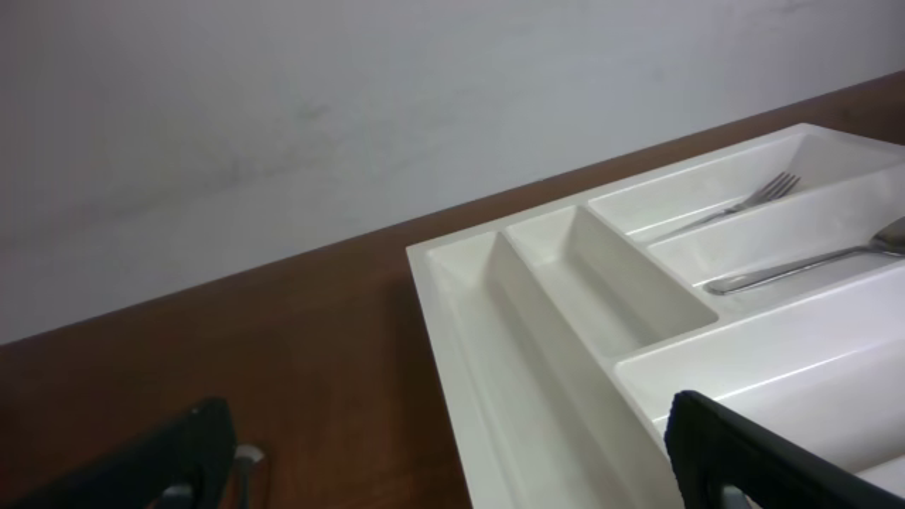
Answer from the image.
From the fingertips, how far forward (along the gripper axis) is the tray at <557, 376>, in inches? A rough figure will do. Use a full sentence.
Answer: The forward distance from the fingertips along the approach axis to the tray at <557, 376> is 7 in.
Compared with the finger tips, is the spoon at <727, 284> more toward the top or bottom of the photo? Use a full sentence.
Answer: The spoon at <727, 284> is nearer the top of the photo than the finger tips.
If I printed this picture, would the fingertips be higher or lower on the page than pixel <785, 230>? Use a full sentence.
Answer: In the picture, the fingertips appear lower than pixel <785, 230>.
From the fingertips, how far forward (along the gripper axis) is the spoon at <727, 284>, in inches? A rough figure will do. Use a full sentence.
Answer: The forward distance from the fingertips along the approach axis to the spoon at <727, 284> is 10 in.
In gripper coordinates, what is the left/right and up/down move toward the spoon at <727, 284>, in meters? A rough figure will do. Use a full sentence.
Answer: Aligning the claw with the spoon at <727, 284> in gripper coordinates takes 0.22 m to the right and 0.11 m down.
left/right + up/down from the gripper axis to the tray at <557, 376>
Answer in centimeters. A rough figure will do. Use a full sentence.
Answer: To line the gripper up with the tray at <557, 376> in its own frame, it should move 7 cm to the right and 15 cm down.
